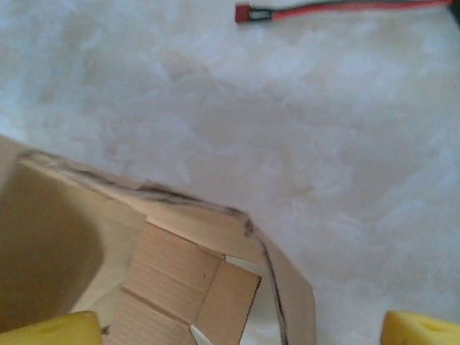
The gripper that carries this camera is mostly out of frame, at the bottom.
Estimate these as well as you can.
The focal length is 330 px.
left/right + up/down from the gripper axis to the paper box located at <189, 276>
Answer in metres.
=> left: 0.032; down: 0.062
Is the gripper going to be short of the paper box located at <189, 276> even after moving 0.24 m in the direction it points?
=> No.
